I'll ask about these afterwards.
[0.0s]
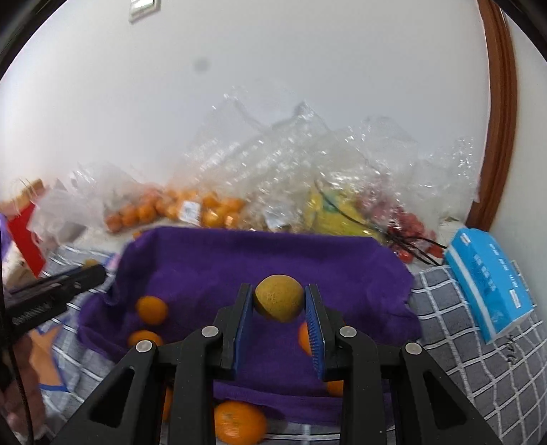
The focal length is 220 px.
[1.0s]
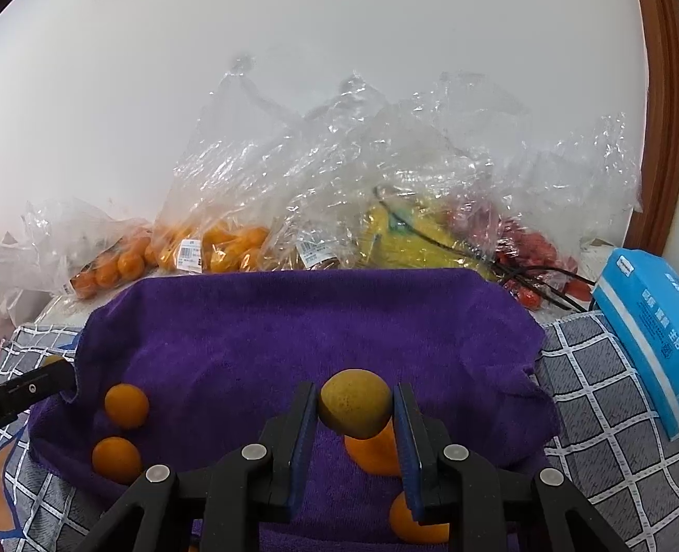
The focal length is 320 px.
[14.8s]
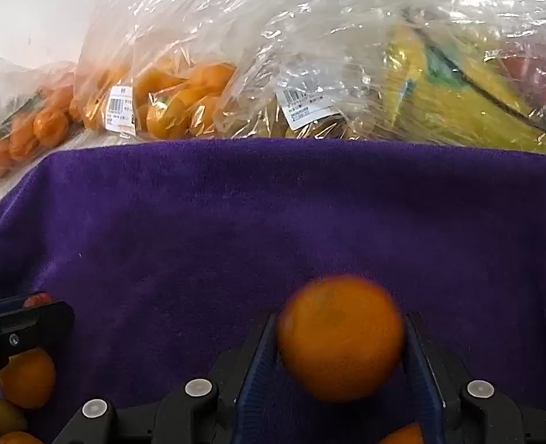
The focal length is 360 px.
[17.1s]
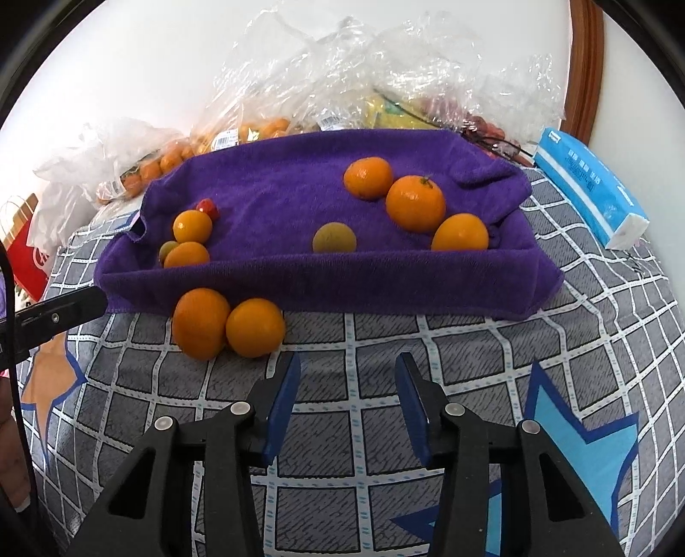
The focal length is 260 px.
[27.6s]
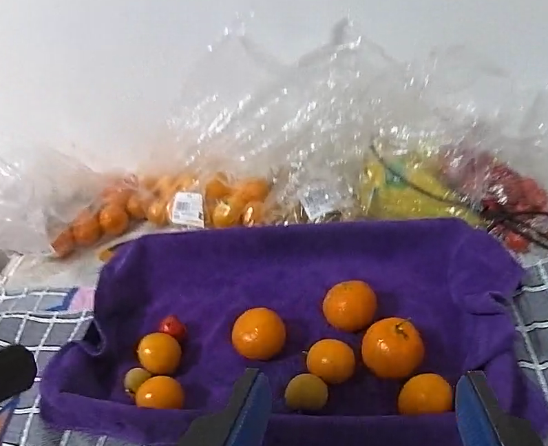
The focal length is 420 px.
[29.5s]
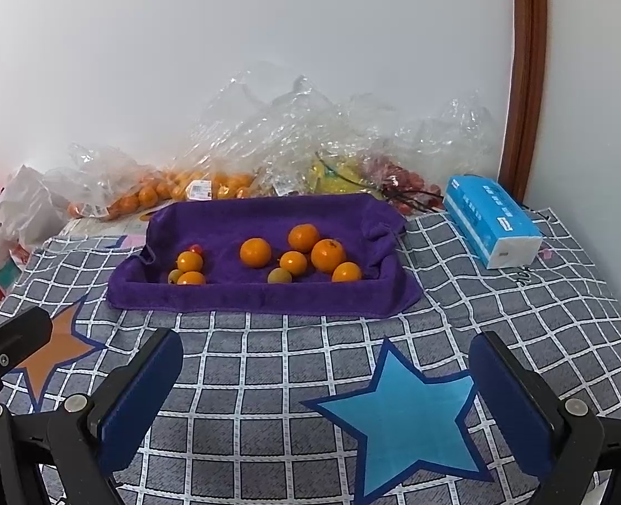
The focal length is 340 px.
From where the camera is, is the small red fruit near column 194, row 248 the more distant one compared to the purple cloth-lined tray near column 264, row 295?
yep
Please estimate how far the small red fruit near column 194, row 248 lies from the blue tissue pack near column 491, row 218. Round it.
40 centimeters or so.
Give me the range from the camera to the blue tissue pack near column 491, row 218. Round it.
Somewhere near 40 centimeters.
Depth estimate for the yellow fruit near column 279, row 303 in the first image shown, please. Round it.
Estimated at 10 centimeters.
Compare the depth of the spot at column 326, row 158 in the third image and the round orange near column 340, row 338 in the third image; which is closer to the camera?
The round orange near column 340, row 338 in the third image is in front.
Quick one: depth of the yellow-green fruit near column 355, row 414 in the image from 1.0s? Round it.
Close to 10 centimeters.
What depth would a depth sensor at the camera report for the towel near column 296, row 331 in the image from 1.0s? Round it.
Approximately 25 centimeters.
